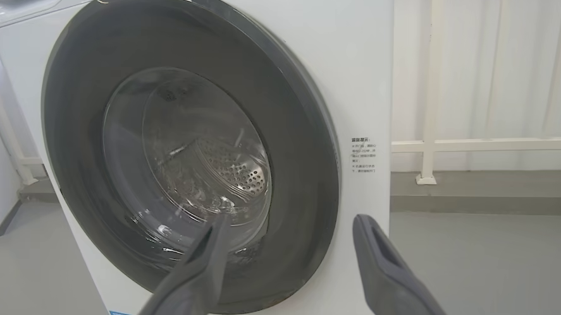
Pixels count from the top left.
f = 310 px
* **depth at the spot at pixel (285, 23):** 348 millimeters
* **depth to the spot at pixel (50, 297):** 894 millimeters
* **range to the spot at pixel (177, 31):** 355 millimeters
* **range to the white railing at pixel (510, 145):** 1040 millimeters
* **the door at pixel (80, 136) depth:** 473 millimeters
* **camera proximity the spot at pixel (164, 189) vs the spot at pixel (479, 115):** the spot at pixel (164, 189)
* **the white railing at pixel (510, 145) to the door at pixel (80, 136) dist:** 1227 millimeters
* **true distance the spot at pixel (353, 164) to the spot at pixel (177, 31):** 256 millimeters
